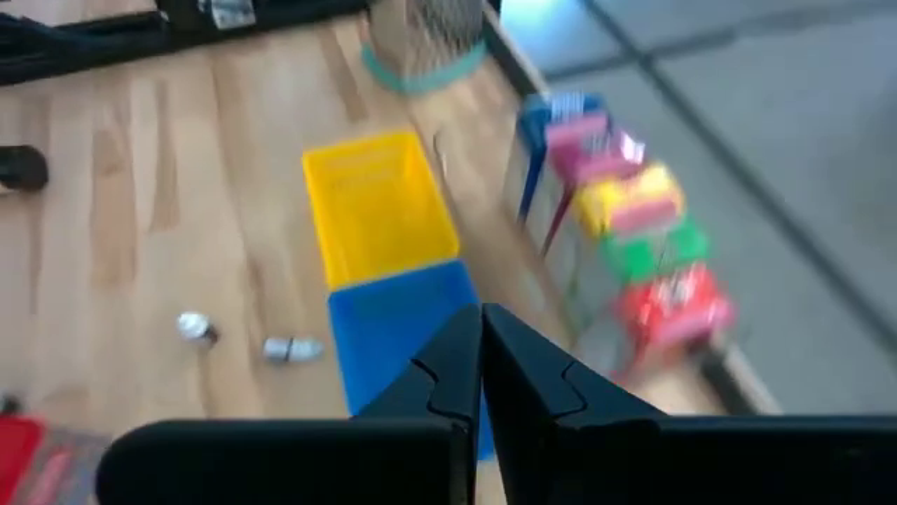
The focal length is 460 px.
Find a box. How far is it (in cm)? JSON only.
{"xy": [384, 229], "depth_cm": 46.0}
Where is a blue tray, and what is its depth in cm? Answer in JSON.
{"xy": [390, 313], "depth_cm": 40.7}
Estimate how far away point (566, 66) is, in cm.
186.1
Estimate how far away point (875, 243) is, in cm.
148.4
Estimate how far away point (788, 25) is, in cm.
206.3
